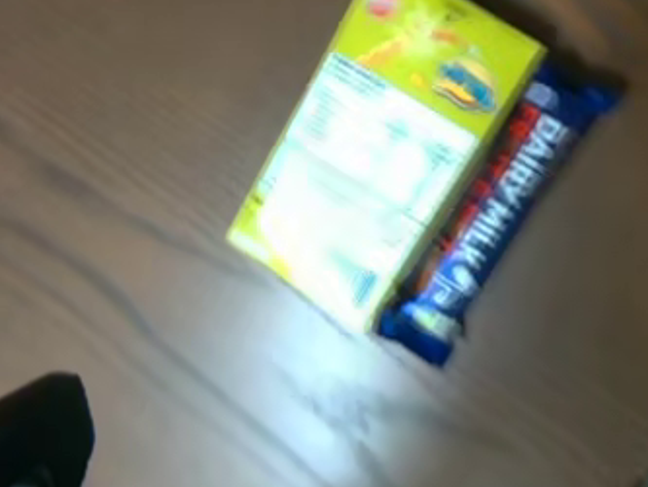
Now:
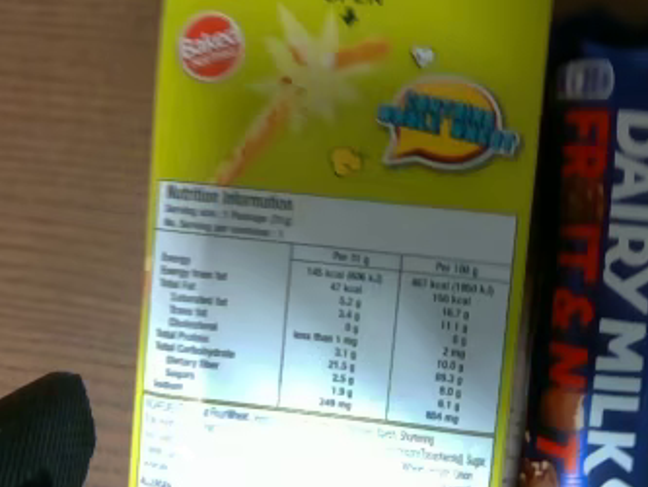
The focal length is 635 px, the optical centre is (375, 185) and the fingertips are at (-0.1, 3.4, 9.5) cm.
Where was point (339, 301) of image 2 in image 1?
[386, 138]
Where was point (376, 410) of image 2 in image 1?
[380, 192]
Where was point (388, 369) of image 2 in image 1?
[393, 177]
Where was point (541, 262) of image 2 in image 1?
[481, 164]
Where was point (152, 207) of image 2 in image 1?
[323, 59]
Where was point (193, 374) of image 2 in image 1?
[309, 140]
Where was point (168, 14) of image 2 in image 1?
out of view
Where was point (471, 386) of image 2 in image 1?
[423, 200]
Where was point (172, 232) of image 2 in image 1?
[327, 74]
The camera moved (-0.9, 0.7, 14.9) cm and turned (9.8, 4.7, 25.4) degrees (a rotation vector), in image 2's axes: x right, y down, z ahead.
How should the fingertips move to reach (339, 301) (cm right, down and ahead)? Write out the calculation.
Same point in image 1: (386, 138)
Lens distortion: small
Without the rotation = (386, 138) rotated by (-9.8, -4.7, -25.4) degrees = (338, 255)
Parallax in y = 255 - 301 = -46 px
Pixels from centre = 255 - 185 = 70 px
Depth = (focal length * move down - pixels from centre * move ahead) / parallax = (635 * 0.7 - 70 * 14.9) / (-46) = (444.5 - 1043) / (-46) = -598.5 / (-46) = 13.0 cm
Right of the camera = (x - centre x) * depth / focal length = (339 - 375) * 13.0 / 635 = -0.7 cm
Down from the camera = (y - centre y) * depth / focal length = (301 - 185) * 13.0 / 635 = 2.4 cm
Offset = (right, down, depth) - fingertips = (-0.7, 2.4, 13.0) - (-0.1, 3.4, 9.5) = (-0.6, -1.0, 3.5) cm
If I closed now, would that point be between the fingertips? no
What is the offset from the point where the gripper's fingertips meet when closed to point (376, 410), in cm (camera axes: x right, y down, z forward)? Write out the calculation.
Same point in image 1: (380, 192)
Lens distortion: small
Without the rotation = (380, 192) rotated by (-9.8, -4.7, -25.4) degrees = (356, 307)
Parallax in y = 307 - 410 = -103 px
Pixels from centre = 307 - 185 = 122 px
Depth = (focal length * move down - pixels from centre * move ahead) / parallax = (635 * 0.7 - 122 * 14.9) / (-103) = (444.5 - 1817.8) / (-103) = -1373.3 / (-103) = 13.3 cm
Right of the camera = (x - centre x) * depth / focal length = (376 - 375) * 13.3 / 635 = 0.0 cm
Down from the camera = (y - centre y) * depth / focal length = (410 - 185) * 13.3 / 635 = 4.7 cm
Offset = (right, down, depth) - fingertips = (0.0, 4.7, 13.3) - (-0.1, 3.4, 9.5) = (0.1, 1.3, 3.8) cm
If I closed now, would that point be between the fingertips? no
